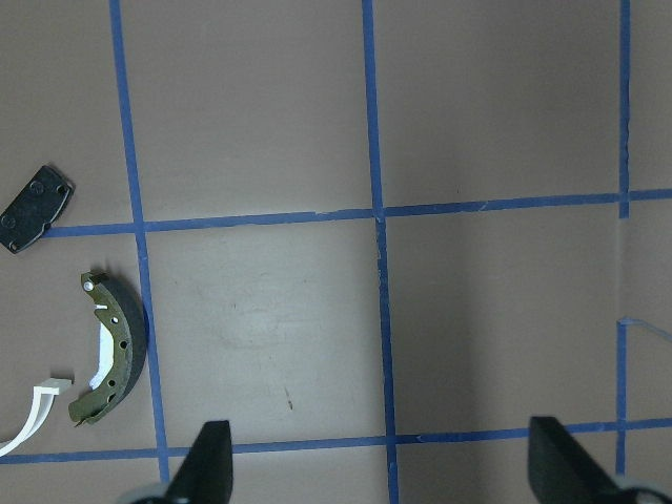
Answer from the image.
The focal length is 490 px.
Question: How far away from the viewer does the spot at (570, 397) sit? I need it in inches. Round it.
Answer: It's about 20 inches away.

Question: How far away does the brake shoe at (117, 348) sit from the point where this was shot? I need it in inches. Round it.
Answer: Around 19 inches.

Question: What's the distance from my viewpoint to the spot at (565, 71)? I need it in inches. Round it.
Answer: Around 18 inches.

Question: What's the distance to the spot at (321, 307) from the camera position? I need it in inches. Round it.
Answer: Maybe 19 inches.

